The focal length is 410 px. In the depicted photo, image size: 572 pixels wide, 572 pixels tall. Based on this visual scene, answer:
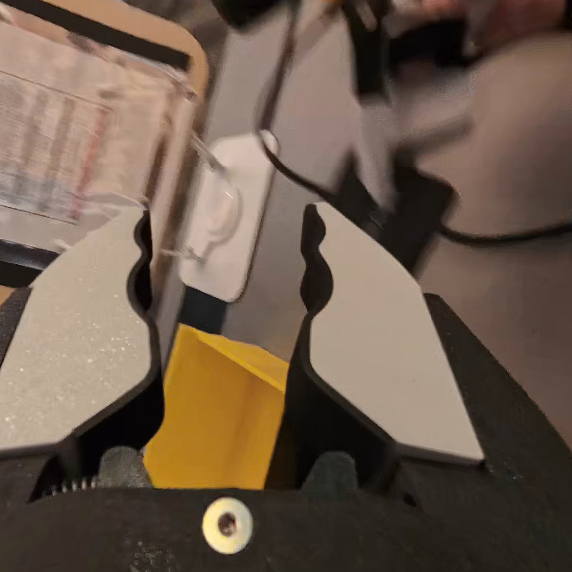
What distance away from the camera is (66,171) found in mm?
382

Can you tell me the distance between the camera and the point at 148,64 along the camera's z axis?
15.58 inches

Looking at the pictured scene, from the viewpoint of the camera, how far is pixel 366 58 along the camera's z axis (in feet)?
0.623

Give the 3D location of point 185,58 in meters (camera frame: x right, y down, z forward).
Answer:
(-0.111, -0.249, 0.408)

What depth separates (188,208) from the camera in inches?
25.29

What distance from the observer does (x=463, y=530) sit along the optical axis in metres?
0.061

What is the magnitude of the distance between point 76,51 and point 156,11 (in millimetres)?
3413

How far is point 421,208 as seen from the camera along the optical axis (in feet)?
0.743

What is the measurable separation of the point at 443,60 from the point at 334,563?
0.215m

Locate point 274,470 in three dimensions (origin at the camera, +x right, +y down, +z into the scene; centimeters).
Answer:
(-1.3, 13.8, 34.0)

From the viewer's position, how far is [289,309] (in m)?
0.458

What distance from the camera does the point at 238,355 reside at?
0.363 meters

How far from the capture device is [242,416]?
1.576ft

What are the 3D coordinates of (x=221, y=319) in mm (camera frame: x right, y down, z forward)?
(-91, 39, 543)
